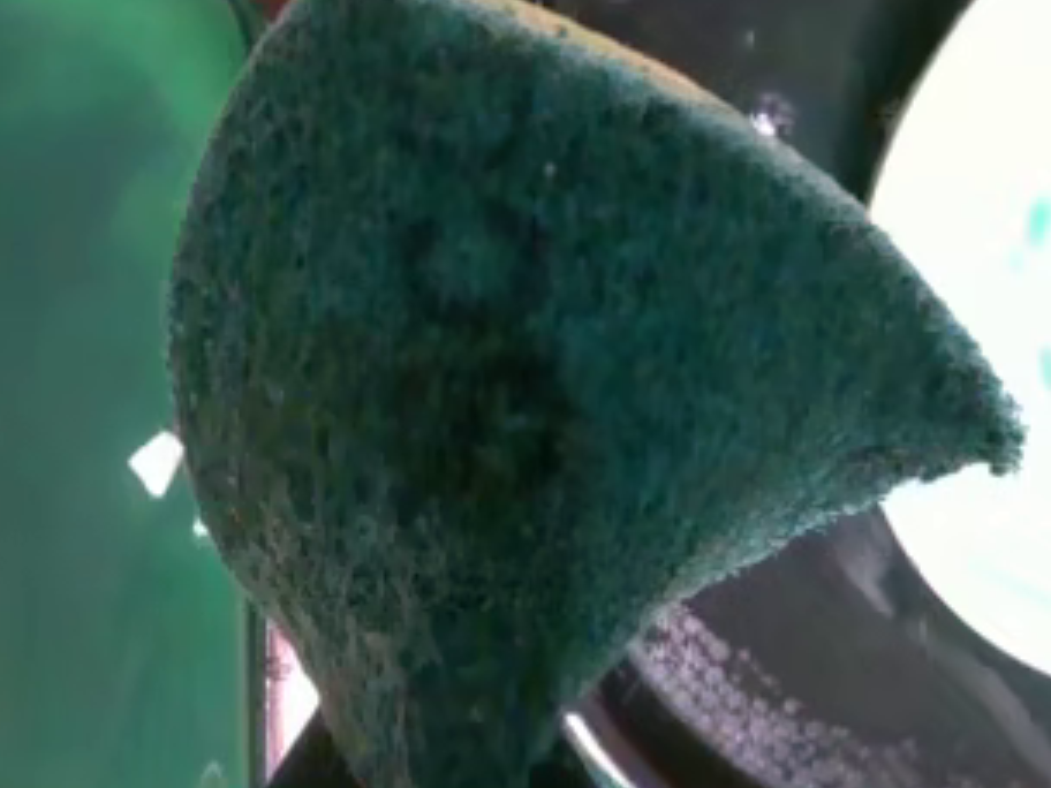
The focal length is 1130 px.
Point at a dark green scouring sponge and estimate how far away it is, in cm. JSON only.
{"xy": [565, 347], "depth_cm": 7.4}
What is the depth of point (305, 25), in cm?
8.1
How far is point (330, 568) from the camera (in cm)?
7.7
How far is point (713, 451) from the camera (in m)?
0.077
